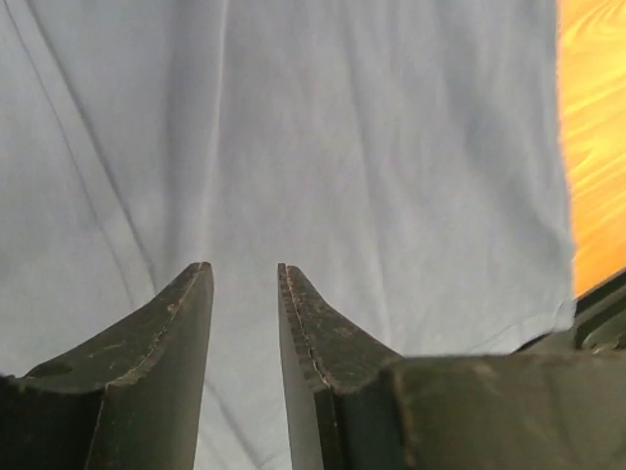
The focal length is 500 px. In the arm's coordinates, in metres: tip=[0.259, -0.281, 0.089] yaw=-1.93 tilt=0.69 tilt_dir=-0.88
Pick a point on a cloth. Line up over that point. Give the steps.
Cloth: at (109, 96)
Where the gripper would land: (181, 206)
Error right in the picture: about -0.026 m
Error up in the picture: about 0.048 m
Picture right, in the arm's axes = (cos(yaw), sin(yaw)) = (cos(-1.93), sin(-1.93)) = (-0.352, -0.936)
Picture up, in the arm's axes = (-sin(yaw), cos(yaw)) = (0.936, -0.352)
Move = error right * picture right + error up * picture up = -0.026 * (-0.352, -0.936) + 0.048 * (0.936, -0.352) = (0.054, 0.007) m
Target = tip + move = (0.259, -0.281) + (0.054, 0.007) = (0.313, -0.274) m
Length of the move = sqrt(0.054^2 + 0.007^2) = 0.054 m
Lined up before the move (within 0.02 m)? 0.054 >= 0.02, so no
